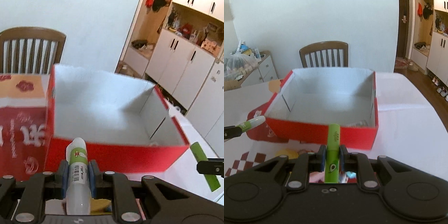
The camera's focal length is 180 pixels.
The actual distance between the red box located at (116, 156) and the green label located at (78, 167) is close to 0.168 m.
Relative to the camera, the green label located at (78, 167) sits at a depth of 0.133 m.
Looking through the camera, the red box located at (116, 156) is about 0.295 m away.
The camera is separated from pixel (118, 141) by 0.426 m.
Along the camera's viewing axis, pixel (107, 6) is 1.135 m out.
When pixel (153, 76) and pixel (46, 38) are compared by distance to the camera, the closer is pixel (46, 38).
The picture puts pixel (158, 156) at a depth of 0.333 m.
